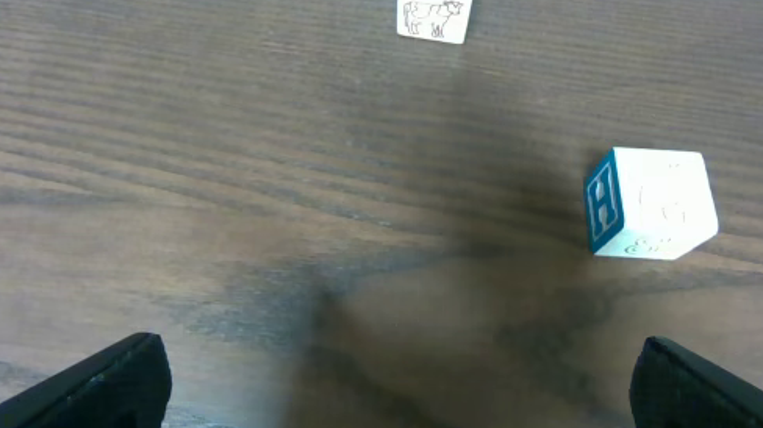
In a top-to-bottom list of what's in the photo, would the cow drawing be placed ahead of the cube located at (648, 192)?
Answer: Yes
Which direction, left or right as seen by the camera, moves the cow drawing horizontally farther from the cube located at (648, 192)?
Answer: Left
To set a block down between the cow drawing and the cube located at (648, 192) in the image, which side of the cow drawing should it go on, right or left?
Answer: Right
